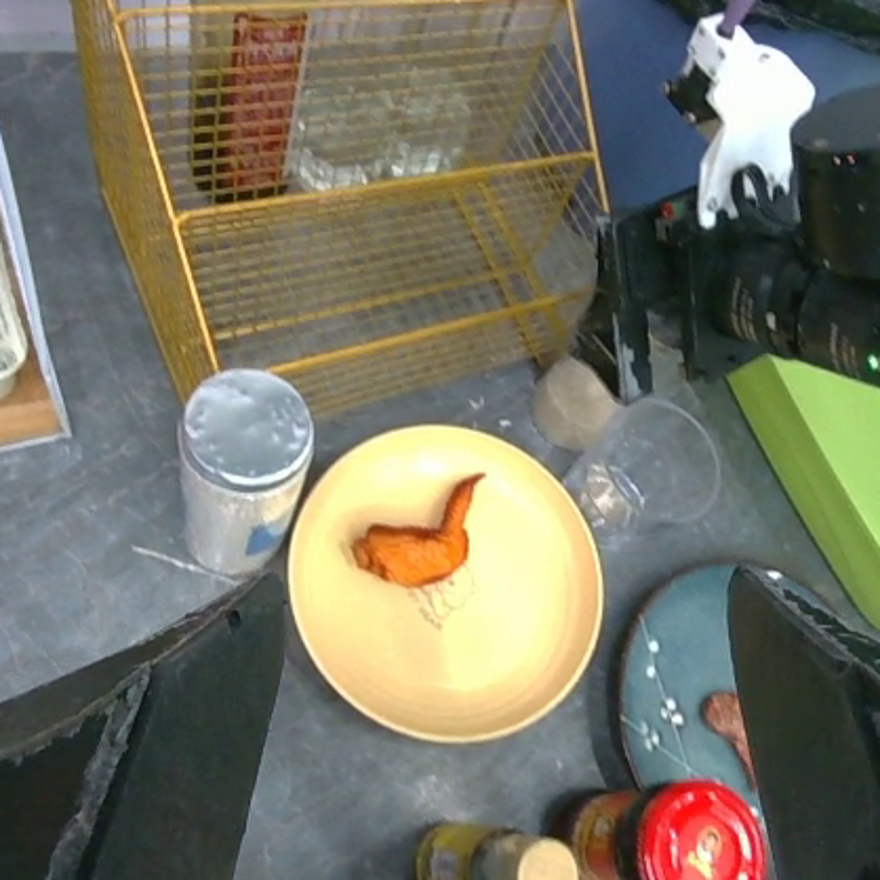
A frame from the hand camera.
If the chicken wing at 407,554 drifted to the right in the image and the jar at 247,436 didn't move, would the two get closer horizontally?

no

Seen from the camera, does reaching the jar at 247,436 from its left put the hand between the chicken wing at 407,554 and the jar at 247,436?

no

